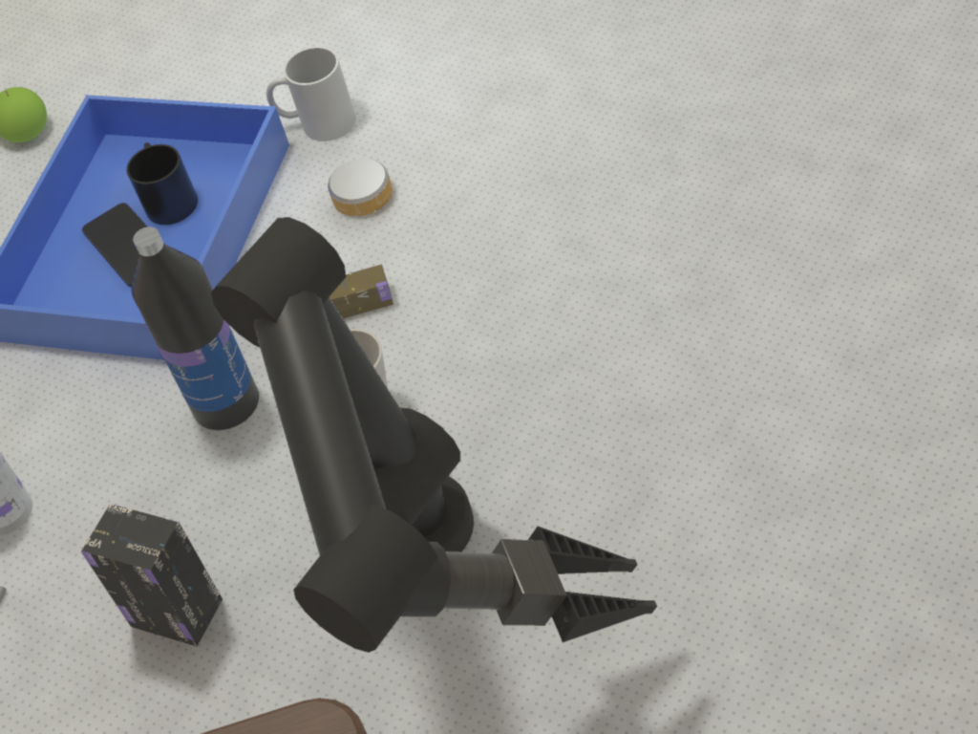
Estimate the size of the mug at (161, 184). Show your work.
Actual span ≈ 11.6 cm
Opposite edges: (144, 144), (178, 221)
Span in pixels = √((178 - 144)² + (221 - 144)²) = 84 px
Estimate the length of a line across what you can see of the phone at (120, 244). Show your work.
Actual span ≈ 7.4 cm
Opposite edges: (104, 258), (144, 224)
Span in pixels = √((144 - 104)² + (258 - 224)²) = 52 px
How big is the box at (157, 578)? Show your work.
Actual span ≈ 19.1 cm
Opposite edges: (109, 505), (199, 641)
Span in pixels = √((199 - 109)² + (641 - 505)²) = 163 px
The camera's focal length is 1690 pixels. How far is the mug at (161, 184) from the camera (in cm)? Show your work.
Depth = focal length × actual span / span in pixels = 1690 × 11.6 / 84 = 233.4 cm
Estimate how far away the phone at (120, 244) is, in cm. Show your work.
Depth = focal length × actual span / span in pixels = 1690 × 7.4 / 52 = 240.5 cm
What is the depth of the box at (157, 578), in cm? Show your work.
Depth = focal length × actual span / span in pixels = 1690 × 19.1 / 163 = 198.0 cm
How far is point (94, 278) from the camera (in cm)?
231.4
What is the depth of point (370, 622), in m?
1.515
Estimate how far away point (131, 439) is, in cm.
212.9
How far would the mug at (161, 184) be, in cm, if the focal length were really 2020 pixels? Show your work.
Depth = focal length × actual span / span in pixels = 2020 × 11.6 / 84 = 279.0 cm
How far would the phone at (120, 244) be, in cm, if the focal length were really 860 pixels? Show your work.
Depth = focal length × actual span / span in pixels = 860 × 7.4 / 52 = 122.4 cm
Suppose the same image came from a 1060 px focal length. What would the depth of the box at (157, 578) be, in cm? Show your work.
Depth = focal length × actual span / span in pixels = 1060 × 19.1 / 163 = 124.2 cm
